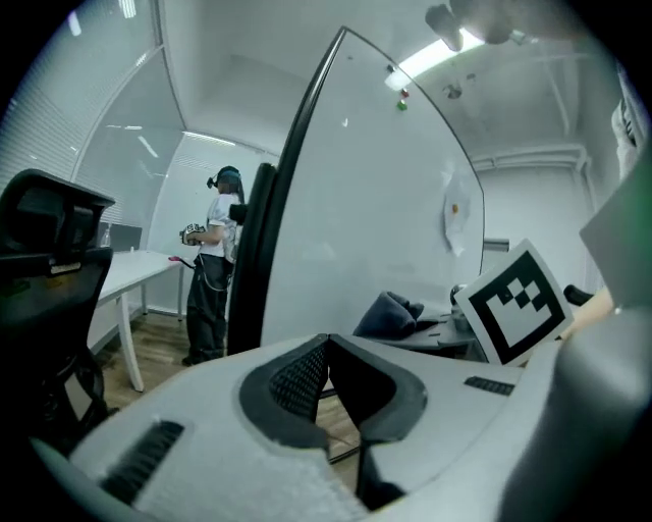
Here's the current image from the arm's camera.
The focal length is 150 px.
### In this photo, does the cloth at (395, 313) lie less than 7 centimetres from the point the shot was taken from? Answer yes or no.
No.

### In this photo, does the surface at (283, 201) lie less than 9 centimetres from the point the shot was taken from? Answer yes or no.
No.

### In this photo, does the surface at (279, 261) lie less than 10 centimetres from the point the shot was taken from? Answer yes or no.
No.

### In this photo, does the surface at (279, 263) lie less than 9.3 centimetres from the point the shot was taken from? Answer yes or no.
No.

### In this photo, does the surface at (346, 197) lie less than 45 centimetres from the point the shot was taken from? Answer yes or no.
Yes.

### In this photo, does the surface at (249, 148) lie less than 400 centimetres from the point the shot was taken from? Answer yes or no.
Yes.

